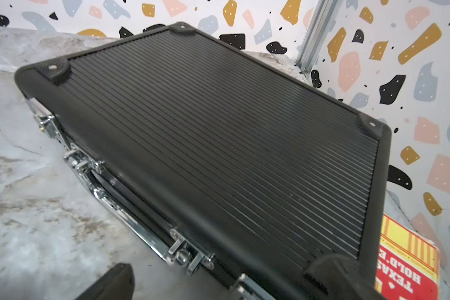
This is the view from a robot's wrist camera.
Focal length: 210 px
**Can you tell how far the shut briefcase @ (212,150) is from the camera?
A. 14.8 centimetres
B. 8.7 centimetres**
A

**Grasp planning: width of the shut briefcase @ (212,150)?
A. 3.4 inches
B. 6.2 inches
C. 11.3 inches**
C

